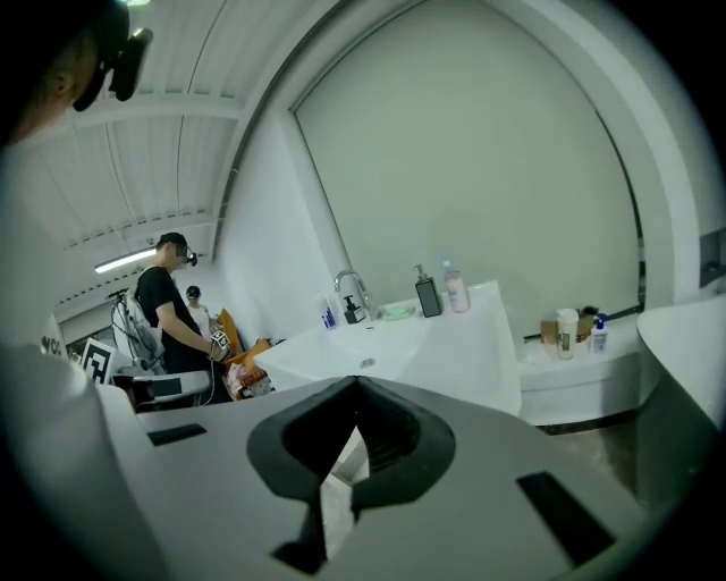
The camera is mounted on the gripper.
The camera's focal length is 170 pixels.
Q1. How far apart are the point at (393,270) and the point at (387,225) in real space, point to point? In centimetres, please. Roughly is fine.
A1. approx. 25 cm

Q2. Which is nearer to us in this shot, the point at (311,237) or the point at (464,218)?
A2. the point at (464,218)

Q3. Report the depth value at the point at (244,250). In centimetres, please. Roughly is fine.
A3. approx. 181 cm

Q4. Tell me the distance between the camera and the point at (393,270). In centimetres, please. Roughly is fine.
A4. approx. 96 cm

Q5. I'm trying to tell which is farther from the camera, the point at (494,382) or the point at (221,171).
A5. the point at (221,171)

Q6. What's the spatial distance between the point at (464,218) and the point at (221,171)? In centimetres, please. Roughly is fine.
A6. approx. 243 cm

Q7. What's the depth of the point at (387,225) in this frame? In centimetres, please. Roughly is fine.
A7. approx. 89 cm

